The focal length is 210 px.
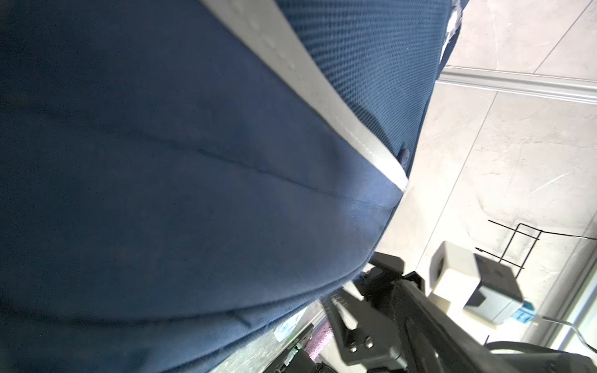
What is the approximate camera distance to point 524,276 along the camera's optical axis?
1.715 feet

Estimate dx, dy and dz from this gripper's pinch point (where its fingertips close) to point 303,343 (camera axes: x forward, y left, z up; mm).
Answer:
(410, -16, -321)

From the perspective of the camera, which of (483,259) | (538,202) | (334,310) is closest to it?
(483,259)

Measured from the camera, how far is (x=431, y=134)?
25.30 inches

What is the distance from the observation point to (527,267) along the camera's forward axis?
52.1 cm

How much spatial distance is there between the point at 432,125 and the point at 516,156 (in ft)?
0.685

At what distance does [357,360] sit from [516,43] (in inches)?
25.30

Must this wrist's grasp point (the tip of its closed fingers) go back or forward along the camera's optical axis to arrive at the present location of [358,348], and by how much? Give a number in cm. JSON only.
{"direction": "forward", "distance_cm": 9.0}

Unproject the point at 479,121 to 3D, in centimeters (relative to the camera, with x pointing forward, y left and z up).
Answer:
(58.3, -50.8, 14.9)

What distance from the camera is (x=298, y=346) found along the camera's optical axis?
48.8 centimetres

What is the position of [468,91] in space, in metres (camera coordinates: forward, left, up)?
(0.596, -0.488, 0.231)

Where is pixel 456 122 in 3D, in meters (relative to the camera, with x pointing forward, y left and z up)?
(0.609, -0.465, 0.154)

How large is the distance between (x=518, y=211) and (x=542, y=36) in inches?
14.65

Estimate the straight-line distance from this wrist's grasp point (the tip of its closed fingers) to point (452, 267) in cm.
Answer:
12.4

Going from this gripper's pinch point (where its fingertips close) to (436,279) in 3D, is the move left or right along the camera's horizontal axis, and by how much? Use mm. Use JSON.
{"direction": "right", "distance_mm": 109}

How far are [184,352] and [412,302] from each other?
0.262 ft

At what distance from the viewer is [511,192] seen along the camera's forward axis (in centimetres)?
54.5

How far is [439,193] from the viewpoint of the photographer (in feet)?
2.066

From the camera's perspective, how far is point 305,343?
50.7 cm

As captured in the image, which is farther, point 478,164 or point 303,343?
point 478,164

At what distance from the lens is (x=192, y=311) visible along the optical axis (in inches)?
2.44

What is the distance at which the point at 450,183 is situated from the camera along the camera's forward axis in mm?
615

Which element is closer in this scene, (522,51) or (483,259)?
(483,259)

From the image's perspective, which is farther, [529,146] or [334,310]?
[529,146]

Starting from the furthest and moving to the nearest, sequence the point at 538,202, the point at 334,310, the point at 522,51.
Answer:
the point at 538,202 > the point at 522,51 > the point at 334,310

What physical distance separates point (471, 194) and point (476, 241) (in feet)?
0.399

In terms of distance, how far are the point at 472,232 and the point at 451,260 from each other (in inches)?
22.83
